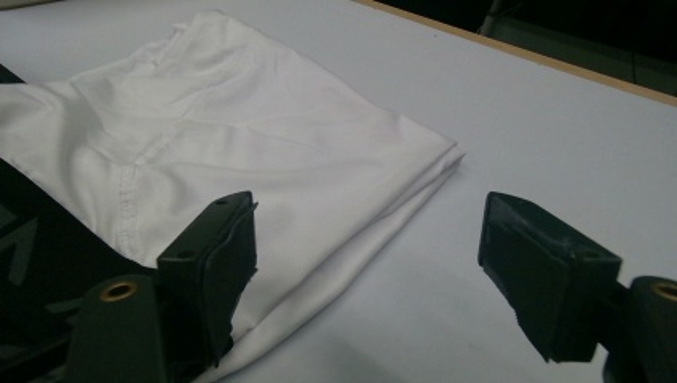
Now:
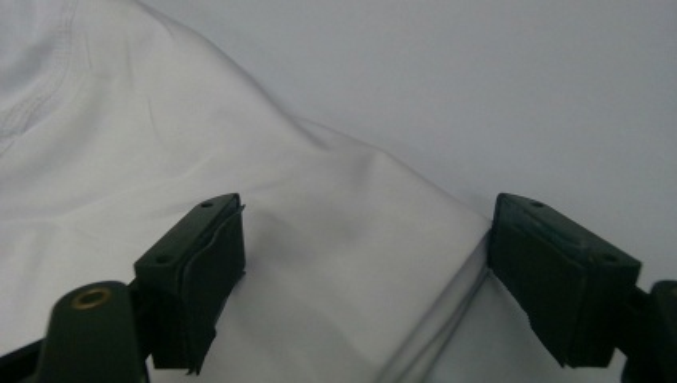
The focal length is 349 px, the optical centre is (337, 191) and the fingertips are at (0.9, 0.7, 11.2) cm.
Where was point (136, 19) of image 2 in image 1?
[280, 47]
